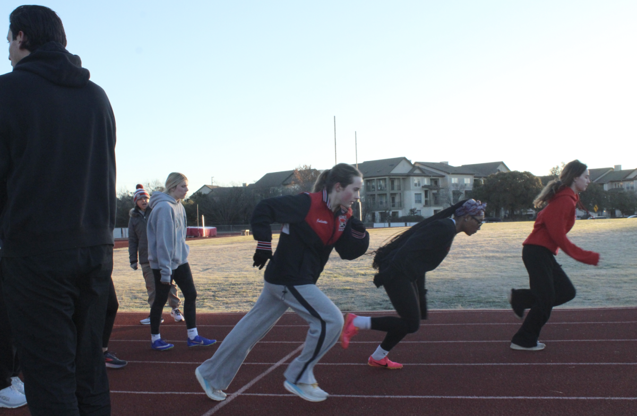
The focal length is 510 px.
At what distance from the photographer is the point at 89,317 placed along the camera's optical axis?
92.0 inches

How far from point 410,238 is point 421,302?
2.33 feet

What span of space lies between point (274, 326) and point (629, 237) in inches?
791

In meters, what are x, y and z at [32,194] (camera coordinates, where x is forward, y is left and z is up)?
(2.16, 1.21, 0.06)

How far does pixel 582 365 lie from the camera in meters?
4.76

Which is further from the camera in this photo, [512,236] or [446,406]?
[512,236]

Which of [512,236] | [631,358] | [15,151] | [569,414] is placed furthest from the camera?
[512,236]

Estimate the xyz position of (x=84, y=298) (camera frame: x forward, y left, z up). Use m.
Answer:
(2.31, 1.06, -0.41)

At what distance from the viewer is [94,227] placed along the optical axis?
2332 millimetres

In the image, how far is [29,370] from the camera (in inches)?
84.2

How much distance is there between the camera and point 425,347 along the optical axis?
5652 millimetres

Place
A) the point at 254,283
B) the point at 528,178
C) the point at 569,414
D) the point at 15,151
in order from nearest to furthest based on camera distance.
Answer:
the point at 15,151 → the point at 569,414 → the point at 254,283 → the point at 528,178

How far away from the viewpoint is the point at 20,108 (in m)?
2.12

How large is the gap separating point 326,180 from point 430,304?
5.40 m

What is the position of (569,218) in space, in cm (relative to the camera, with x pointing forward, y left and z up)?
(523, -258, -11)

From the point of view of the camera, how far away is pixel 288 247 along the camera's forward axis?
3791 millimetres

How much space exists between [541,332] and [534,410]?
272 centimetres

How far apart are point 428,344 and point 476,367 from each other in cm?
100

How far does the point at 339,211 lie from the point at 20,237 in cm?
228

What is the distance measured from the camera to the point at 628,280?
10812mm

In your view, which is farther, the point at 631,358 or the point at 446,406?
the point at 631,358

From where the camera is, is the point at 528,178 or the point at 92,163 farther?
the point at 528,178

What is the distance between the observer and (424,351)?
547cm
